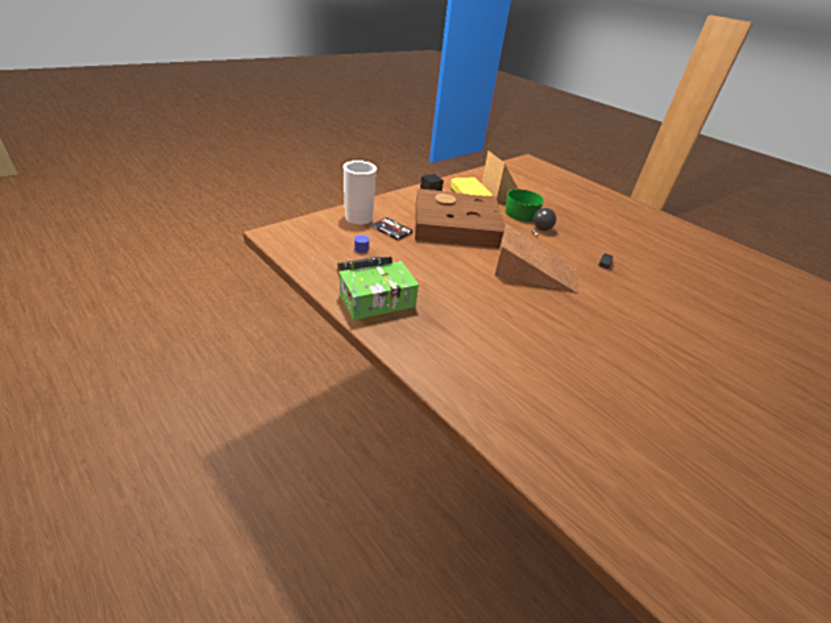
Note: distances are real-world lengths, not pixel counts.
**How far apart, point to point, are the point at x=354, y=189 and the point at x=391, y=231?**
0.124 meters

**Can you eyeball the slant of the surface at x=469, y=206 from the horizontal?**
2 degrees

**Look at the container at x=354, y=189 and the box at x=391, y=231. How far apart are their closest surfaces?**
0.020 meters

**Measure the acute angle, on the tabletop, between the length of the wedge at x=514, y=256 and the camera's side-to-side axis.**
14 degrees

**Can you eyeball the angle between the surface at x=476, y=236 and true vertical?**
1 degree

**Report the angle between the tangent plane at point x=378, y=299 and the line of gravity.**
1 degree

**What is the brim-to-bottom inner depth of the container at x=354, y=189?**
0.121 meters

